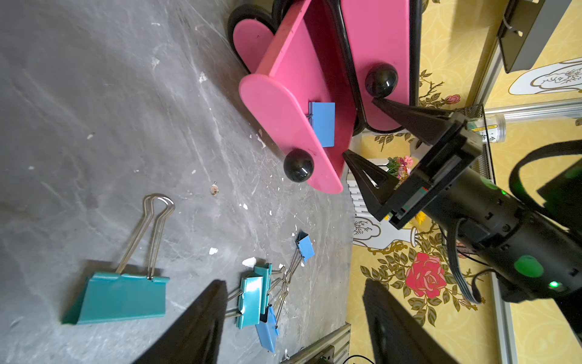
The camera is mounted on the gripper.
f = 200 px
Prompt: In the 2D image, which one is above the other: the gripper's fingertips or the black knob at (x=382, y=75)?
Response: In the 2D image, the black knob at (x=382, y=75) is above the gripper's fingertips.

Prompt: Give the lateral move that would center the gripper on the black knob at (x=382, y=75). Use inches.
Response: Best guess: 3.5 inches right.

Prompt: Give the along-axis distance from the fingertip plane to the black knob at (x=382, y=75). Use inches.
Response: Still 6.1 inches.

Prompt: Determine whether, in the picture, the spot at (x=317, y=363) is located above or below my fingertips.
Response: In the picture, the spot at (x=317, y=363) is below the fingertips.

